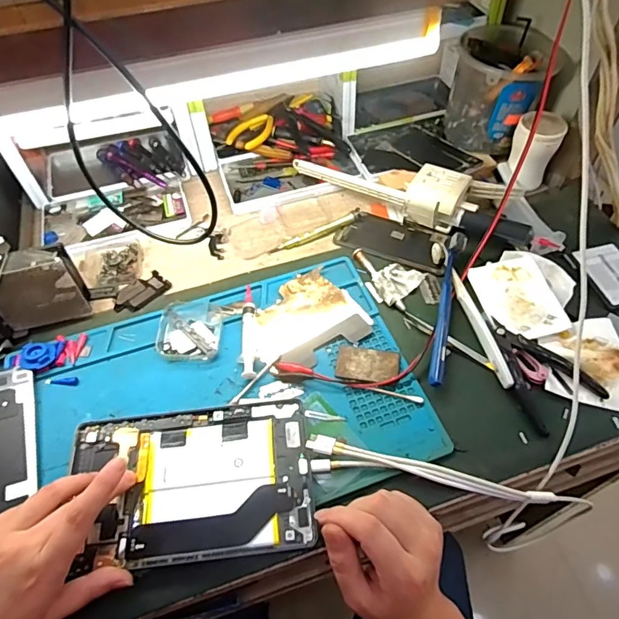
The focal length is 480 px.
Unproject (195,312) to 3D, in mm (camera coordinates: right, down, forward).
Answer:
(-122, 3, 510)

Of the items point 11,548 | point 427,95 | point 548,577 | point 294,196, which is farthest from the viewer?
point 548,577

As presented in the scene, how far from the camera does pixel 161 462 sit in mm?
415

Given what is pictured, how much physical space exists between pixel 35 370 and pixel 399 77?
660 mm

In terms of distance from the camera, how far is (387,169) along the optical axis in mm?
647

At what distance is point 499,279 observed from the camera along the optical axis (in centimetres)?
52.7

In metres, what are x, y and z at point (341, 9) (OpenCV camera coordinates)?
(0.024, -0.226, 0.365)

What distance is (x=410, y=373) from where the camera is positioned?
0.463 m

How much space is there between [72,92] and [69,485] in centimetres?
29.2

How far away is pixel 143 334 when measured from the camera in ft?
1.651

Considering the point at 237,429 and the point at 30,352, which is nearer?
the point at 237,429

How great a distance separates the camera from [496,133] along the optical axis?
62.0cm

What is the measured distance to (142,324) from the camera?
0.512 m

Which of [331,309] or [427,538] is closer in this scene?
[427,538]

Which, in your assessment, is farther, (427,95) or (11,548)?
(427,95)

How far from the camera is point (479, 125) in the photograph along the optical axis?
627 mm

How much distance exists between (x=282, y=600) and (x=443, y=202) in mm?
903

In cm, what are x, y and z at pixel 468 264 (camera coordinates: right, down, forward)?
(17.8, -5.0, 53.5)

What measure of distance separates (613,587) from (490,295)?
34.94 inches

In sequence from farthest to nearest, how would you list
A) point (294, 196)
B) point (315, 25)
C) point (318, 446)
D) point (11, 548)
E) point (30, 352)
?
point (294, 196) → point (30, 352) → point (318, 446) → point (315, 25) → point (11, 548)

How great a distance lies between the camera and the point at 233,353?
48.4 centimetres

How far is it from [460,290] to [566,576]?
864 millimetres

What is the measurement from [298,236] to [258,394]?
0.696 ft
